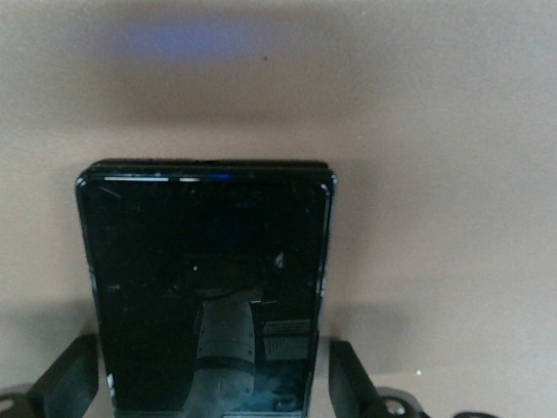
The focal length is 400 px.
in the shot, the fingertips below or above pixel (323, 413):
above
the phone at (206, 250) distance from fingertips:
7 centimeters
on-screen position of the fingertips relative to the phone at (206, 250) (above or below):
below
